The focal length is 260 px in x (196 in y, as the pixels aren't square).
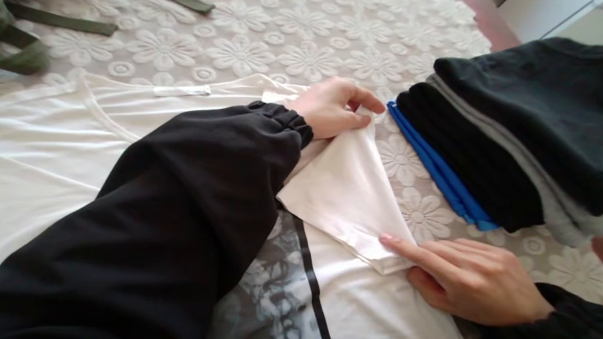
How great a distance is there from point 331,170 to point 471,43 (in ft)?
1.429

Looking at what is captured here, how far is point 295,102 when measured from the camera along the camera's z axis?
28.4 cm

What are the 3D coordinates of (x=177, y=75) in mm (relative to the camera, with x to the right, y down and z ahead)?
(-157, -155, 342)

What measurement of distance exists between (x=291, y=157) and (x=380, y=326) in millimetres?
236

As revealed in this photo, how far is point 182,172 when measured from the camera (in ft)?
0.583

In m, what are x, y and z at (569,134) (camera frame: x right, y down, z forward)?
(0.255, -0.040, 0.287)

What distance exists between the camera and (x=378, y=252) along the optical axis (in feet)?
0.865

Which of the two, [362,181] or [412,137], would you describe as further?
[412,137]

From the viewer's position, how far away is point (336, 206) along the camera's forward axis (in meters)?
0.286

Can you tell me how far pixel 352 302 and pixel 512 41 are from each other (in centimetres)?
65.4

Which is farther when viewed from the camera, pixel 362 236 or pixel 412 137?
pixel 412 137

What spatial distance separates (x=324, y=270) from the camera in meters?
0.247

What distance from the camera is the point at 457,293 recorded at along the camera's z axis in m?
0.219

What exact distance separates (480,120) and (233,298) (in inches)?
14.21

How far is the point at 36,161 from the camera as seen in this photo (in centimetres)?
24.0

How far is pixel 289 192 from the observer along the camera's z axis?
28.1 centimetres

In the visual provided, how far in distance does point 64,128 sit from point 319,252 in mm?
325

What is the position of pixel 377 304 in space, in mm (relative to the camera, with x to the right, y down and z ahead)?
(78, 182, 242)

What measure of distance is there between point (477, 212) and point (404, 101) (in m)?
0.206

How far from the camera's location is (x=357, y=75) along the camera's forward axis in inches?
16.36

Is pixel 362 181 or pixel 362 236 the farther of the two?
pixel 362 181
